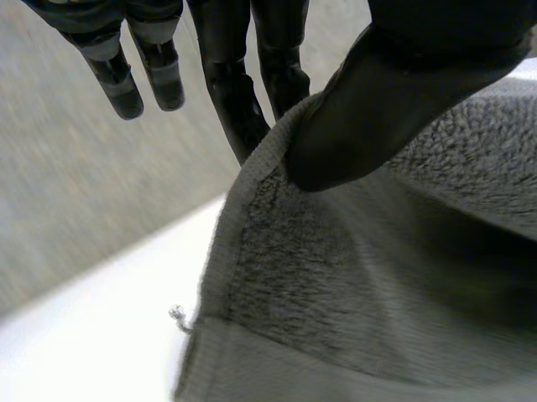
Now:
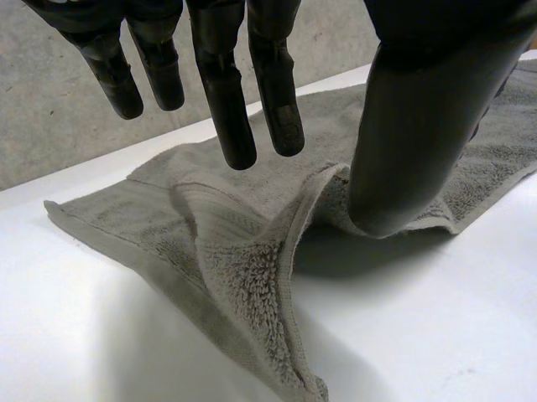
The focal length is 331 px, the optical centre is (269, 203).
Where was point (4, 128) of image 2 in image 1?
[106, 203]
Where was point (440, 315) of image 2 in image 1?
out of view
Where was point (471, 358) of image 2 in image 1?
out of view
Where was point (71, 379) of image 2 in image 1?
out of view
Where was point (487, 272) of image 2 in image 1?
out of view
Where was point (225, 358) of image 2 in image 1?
out of view
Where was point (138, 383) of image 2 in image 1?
out of view
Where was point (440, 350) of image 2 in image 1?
out of view
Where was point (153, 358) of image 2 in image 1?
out of view
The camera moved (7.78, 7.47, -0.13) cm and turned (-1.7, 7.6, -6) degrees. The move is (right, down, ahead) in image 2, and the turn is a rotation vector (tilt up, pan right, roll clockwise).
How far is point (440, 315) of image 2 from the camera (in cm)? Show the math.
Match in image 1: out of view, so can't triangulate
Estimated depth ≈ 16.5 cm
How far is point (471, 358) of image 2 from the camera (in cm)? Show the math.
Match in image 1: out of view, so can't triangulate
Estimated depth ≈ 14.3 cm
